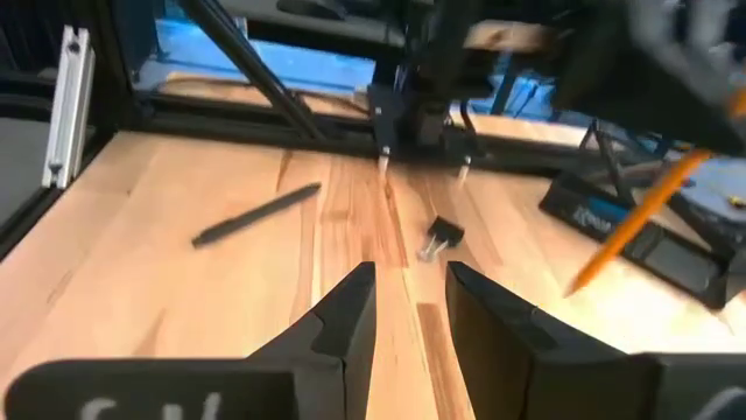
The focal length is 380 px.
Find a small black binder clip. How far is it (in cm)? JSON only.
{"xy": [444, 232], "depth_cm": 38.2}
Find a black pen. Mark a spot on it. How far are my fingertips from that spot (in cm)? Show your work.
Where the fingertips would meet: pixel (417, 274), depth ≈ 10.9 cm
Black pen: pixel (213, 233), depth ≈ 32.7 cm
Ahead = object depth - fingertip depth = 32.7 - 10.9 = 21.8 cm
Right of the fingertips ≈ -15.5 cm
Down from the fingertips ≈ 0.2 cm
Distance = √(ahead² + right² + down²) = √(21.8² + (-15.5)² + 0.2²) = 26.7 cm
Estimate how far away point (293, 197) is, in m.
0.39
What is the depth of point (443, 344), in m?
0.29
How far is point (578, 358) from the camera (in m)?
0.05
